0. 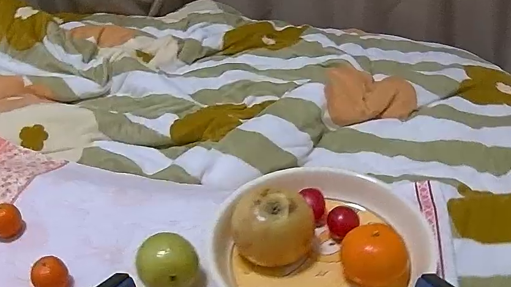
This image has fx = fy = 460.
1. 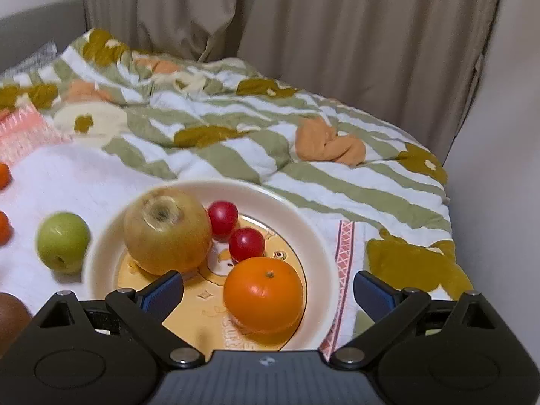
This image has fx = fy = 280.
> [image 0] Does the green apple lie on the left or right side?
left
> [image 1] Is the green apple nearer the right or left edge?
left
